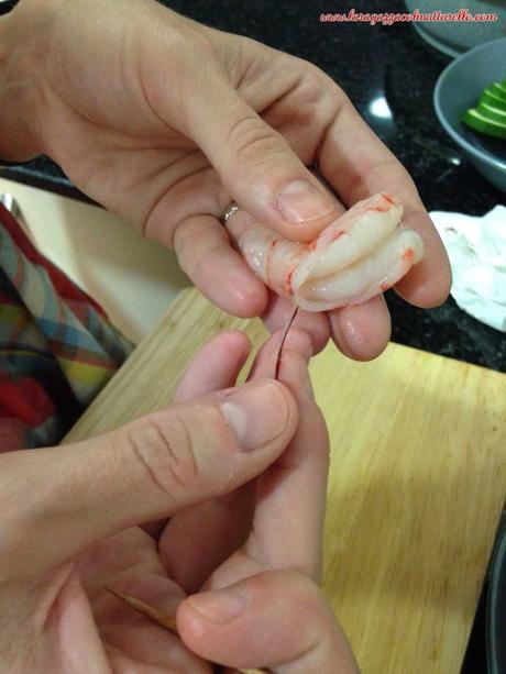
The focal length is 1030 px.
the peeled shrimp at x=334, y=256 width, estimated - 2.6cm
